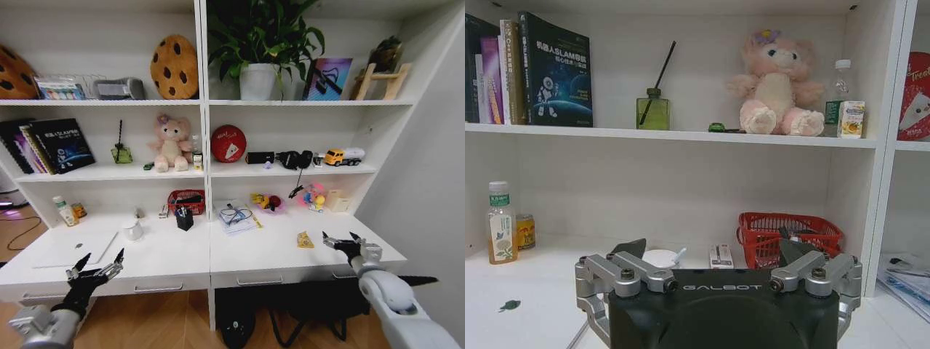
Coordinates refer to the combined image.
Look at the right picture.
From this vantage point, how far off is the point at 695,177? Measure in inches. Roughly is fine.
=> 33 in
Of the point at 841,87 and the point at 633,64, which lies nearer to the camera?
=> The point at 841,87
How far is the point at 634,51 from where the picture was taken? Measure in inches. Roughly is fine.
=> 31 in
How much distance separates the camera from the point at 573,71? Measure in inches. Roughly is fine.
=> 29 in
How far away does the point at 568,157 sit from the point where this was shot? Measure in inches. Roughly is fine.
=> 34 in
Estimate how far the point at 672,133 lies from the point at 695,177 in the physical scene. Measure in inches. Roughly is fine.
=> 10 in
